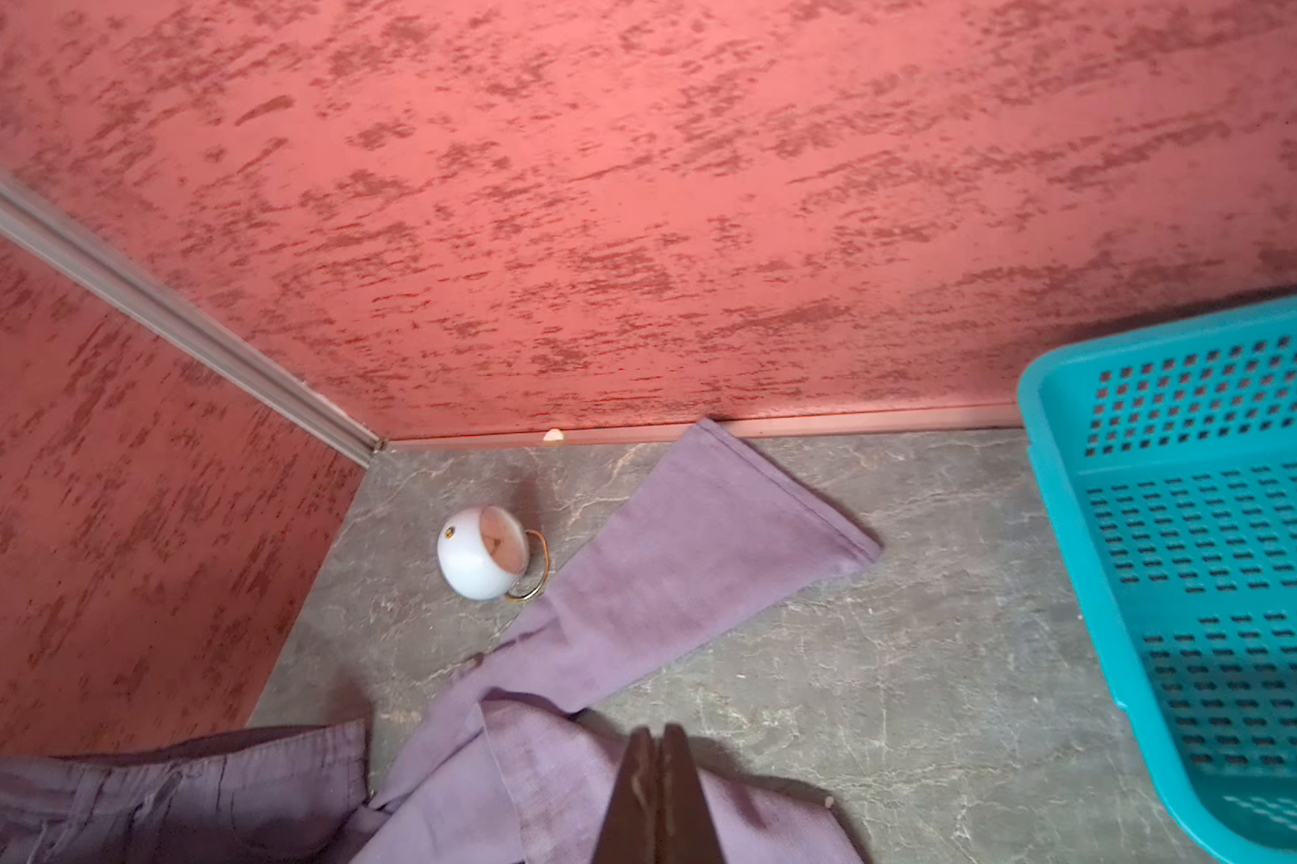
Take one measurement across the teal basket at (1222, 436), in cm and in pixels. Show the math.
True size ≈ 26.8 cm
Opposite edges: (1216, 314), (1216, 856)
Size in pixels = 856 − 314 = 542 px
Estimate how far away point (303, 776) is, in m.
0.47
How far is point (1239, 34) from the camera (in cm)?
23.2
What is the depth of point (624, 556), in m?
0.53
